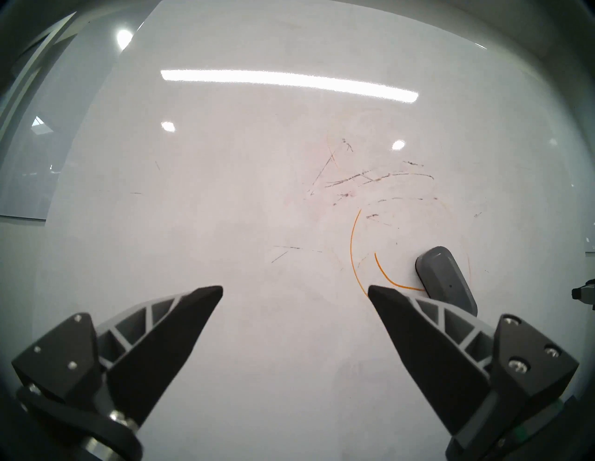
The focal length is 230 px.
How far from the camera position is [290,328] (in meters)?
0.293

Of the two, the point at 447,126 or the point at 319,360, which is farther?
the point at 447,126

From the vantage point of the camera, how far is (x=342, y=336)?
29.5cm

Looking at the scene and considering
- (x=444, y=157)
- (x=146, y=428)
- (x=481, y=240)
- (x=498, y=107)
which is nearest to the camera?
(x=146, y=428)

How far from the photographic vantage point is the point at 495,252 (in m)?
0.349

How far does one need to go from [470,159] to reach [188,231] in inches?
20.35

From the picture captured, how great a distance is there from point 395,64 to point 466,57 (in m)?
0.279

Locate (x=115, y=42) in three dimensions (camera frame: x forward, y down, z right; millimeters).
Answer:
(416, -465, -450)

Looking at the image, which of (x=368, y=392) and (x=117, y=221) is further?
(x=117, y=221)

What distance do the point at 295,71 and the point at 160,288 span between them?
44.2cm

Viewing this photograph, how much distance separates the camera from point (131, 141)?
34.1 centimetres

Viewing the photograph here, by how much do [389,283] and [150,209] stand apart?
14.44 inches

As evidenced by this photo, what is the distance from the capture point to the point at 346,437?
259 mm

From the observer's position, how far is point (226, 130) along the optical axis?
36.1 centimetres

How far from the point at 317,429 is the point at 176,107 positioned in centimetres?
54.2

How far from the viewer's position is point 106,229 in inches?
11.87

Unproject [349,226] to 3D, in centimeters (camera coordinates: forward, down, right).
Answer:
(33.8, -0.3, 8.1)

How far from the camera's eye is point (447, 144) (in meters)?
0.398

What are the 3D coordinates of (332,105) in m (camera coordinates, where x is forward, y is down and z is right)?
(0.394, -0.223, 0.067)

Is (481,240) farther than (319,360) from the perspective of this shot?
Yes

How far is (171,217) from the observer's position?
1.037ft

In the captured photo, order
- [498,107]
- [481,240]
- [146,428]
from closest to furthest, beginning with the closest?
[146,428], [481,240], [498,107]

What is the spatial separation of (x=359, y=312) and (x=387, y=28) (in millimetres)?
666
